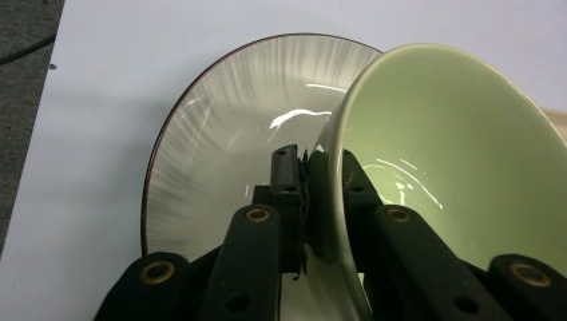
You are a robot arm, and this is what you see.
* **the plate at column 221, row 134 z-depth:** 12.9 centimetres
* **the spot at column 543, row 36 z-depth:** 32.8 centimetres
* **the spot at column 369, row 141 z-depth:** 17.5 centimetres
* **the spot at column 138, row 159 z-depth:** 12.5 centimetres
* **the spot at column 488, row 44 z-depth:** 27.6 centimetres
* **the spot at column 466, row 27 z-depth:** 27.1 centimetres
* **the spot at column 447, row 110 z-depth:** 16.2 centimetres
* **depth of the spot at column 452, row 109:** 16.0 centimetres
